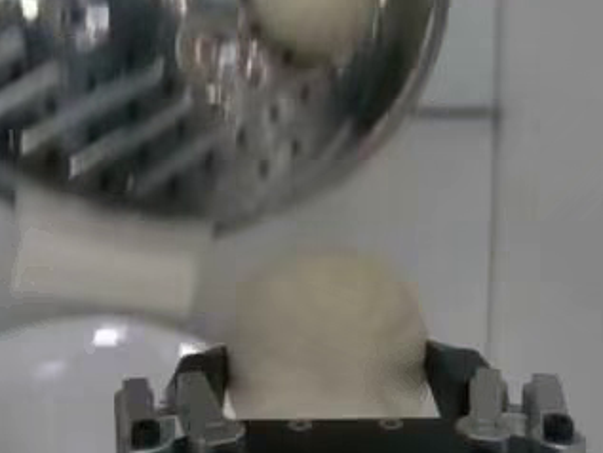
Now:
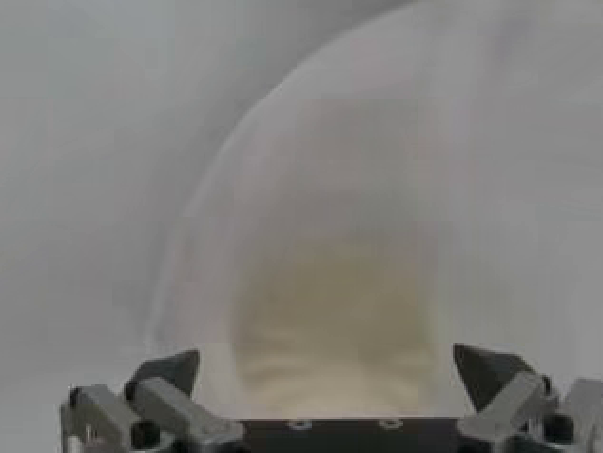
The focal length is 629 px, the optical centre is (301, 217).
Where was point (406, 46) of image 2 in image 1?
[2, 359]
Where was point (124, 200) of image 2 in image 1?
out of view
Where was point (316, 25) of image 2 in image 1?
out of view
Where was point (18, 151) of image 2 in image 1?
out of view
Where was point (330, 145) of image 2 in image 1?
out of view
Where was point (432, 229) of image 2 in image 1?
out of view
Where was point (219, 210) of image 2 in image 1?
out of view
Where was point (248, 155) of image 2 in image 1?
out of view
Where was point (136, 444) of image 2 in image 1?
on the gripper
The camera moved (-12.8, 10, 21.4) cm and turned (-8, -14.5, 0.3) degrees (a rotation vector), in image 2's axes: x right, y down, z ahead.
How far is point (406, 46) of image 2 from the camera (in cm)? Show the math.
Match in image 1: (2, 359)
Lens distortion: small
With the camera's turn undone = (2, 359) rotated by (8, 14.5, -0.3) degrees = (184, 262)
Shift in x = 184 - 406 = -222 px
Pixels from centre = 184 - 301 = -117 px
Depth = (focal length * move right - pixels from centre * move ahead) / shift = (629 * (-12.8) - (-117) * 21.4) / (-222) = (-8051.2 - (-2503.8)) / (-222) = -5547.4 / (-222) = 25.0 cm
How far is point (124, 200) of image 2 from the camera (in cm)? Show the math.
Match in image 1: out of view, so can't triangulate
Depth by eye ~ 25.8 cm
